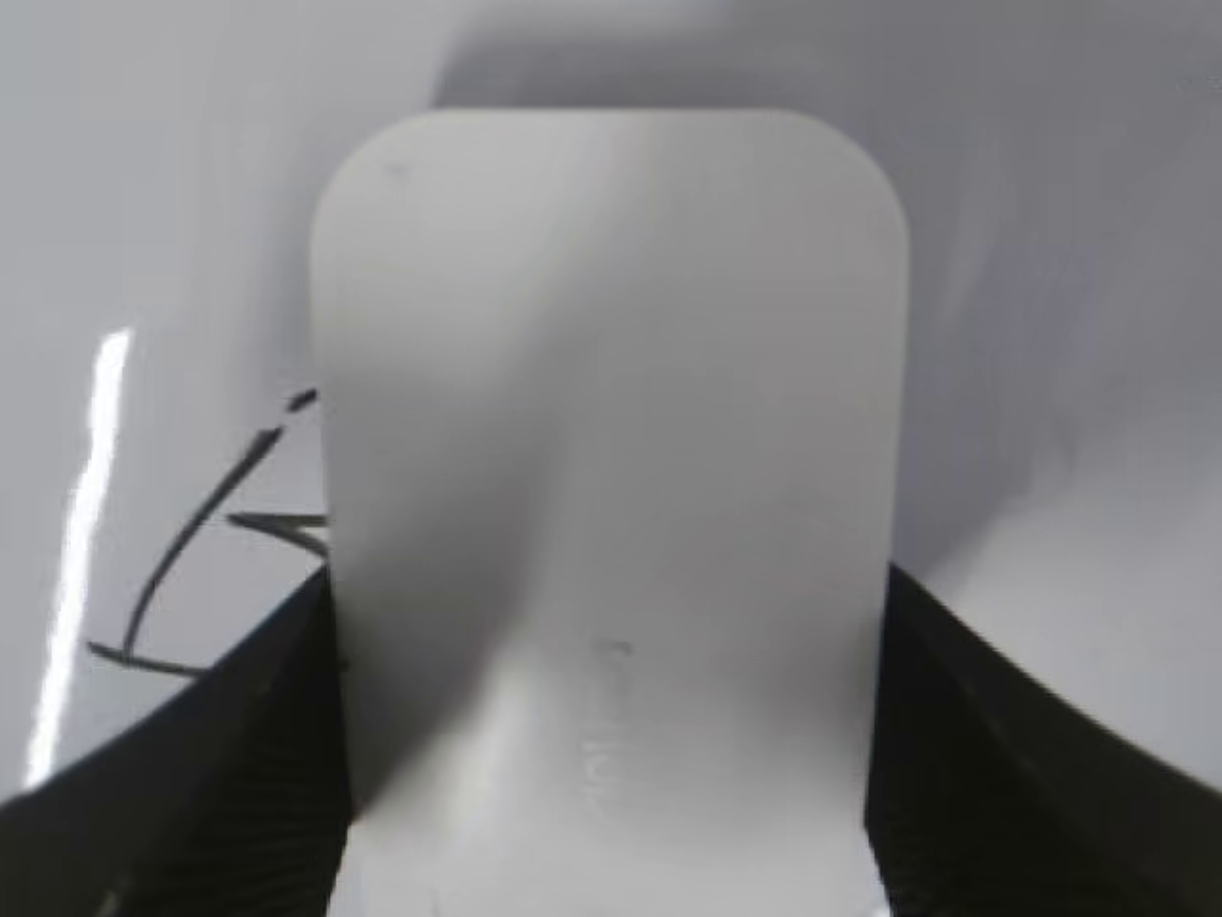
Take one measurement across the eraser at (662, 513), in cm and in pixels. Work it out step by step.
True span ~ 6.1 cm
Edge pixels: (331, 513), (890, 513)
Span in pixels = 890 - 331 = 559 px
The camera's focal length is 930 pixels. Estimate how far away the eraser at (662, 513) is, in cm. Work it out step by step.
Depth = focal length * true span / span in pixels = 930 * 6.1 / 559 = 10.1 cm
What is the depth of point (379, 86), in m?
0.124
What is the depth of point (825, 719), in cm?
10.7
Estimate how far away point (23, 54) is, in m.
0.127
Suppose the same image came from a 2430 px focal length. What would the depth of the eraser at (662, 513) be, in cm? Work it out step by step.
Depth = focal length * true span / span in pixels = 2430 * 6.1 / 559 = 26.5 cm
